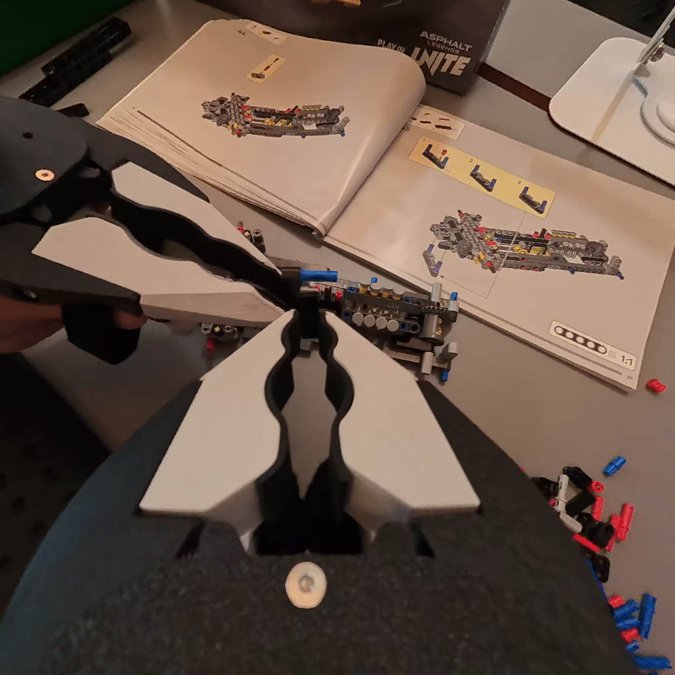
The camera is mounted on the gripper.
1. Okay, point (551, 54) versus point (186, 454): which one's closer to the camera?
point (186, 454)
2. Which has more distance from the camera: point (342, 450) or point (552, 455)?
point (552, 455)
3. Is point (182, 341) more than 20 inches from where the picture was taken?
no
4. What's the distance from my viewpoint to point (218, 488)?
2.5 inches
